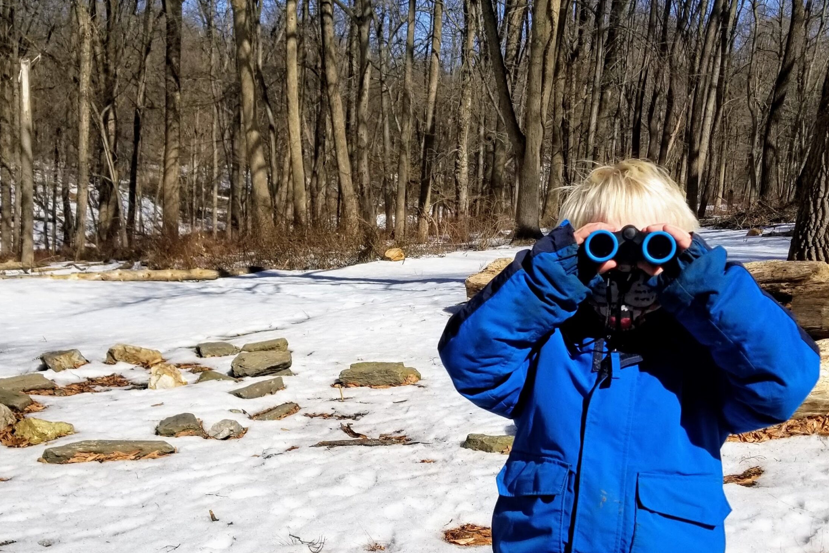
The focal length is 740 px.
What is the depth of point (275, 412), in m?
5.551
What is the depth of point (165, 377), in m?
6.312
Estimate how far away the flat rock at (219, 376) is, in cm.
648.4
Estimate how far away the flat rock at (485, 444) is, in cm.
450.0
